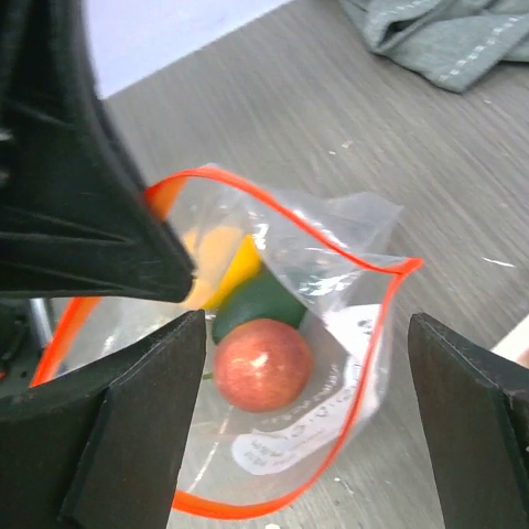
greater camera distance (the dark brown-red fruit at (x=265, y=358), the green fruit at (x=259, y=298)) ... the green fruit
